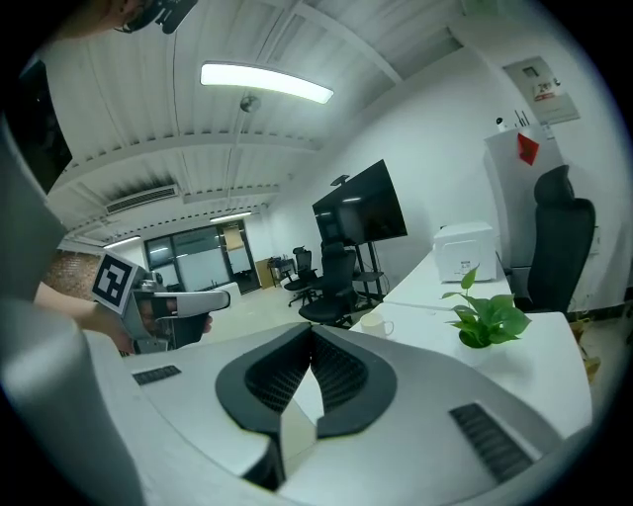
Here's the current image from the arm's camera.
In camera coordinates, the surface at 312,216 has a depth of 297 cm.
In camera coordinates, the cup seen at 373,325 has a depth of 43 cm.
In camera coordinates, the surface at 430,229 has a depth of 134 cm.
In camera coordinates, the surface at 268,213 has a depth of 486 cm.
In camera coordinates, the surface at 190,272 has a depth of 394 cm.
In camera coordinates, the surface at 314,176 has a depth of 263 cm.
